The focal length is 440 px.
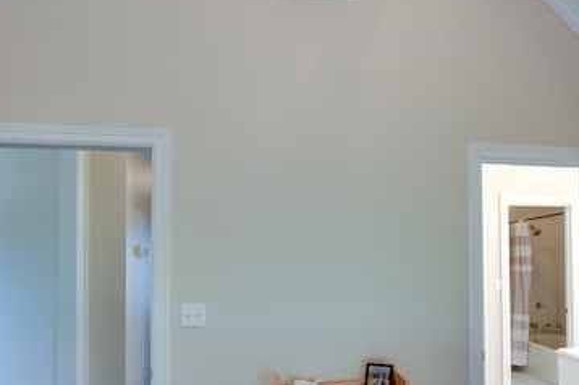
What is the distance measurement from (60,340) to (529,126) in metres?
3.64

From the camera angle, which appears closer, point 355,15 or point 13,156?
point 355,15

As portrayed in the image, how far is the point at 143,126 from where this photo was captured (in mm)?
2357

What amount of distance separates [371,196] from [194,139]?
36.0 inches

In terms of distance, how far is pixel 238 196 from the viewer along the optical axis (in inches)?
90.4

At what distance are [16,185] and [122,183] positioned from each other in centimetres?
76

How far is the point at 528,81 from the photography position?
7.85ft

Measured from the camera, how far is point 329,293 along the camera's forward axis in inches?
87.6

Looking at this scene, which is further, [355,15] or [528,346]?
[528,346]

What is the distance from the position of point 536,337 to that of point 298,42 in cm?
517

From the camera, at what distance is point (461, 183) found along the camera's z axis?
2286mm

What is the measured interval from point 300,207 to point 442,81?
1.04m

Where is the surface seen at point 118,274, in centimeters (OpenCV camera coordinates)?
(-134, 69, 387)

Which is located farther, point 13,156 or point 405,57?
point 13,156

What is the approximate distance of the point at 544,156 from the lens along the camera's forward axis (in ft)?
7.64

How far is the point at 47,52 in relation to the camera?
2.44m

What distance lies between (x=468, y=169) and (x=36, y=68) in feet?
7.10

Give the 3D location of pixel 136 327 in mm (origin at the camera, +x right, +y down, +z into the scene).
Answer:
(-1287, 1196, 4048)

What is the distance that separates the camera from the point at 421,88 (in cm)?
238

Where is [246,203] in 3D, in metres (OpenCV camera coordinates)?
(-0.19, 0.06, 2.29)

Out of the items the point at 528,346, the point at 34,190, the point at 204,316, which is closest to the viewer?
the point at 204,316

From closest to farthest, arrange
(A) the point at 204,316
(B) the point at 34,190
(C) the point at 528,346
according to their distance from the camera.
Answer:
(A) the point at 204,316 → (B) the point at 34,190 → (C) the point at 528,346

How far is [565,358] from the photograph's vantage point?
8.71 feet
